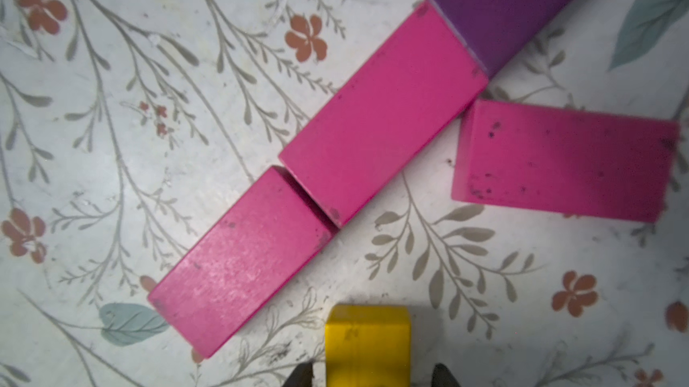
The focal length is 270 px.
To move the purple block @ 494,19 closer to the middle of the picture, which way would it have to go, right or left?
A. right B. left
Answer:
B
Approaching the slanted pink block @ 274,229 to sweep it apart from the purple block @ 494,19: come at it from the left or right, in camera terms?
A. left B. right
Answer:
B
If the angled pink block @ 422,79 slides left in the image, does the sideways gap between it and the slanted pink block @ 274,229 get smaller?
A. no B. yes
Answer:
B
